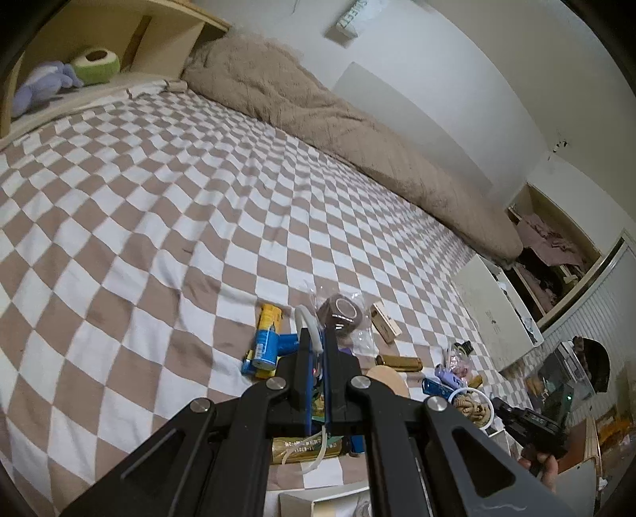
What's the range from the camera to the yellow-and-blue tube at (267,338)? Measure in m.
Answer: Looks like 0.208 m.
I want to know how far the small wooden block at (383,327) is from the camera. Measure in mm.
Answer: I'd say 312 mm.
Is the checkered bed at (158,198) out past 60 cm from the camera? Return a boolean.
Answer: False
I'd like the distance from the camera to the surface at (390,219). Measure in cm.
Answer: About 66.0 cm.
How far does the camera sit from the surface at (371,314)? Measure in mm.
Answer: Somewhere near 323 mm.
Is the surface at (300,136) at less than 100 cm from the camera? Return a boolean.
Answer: True
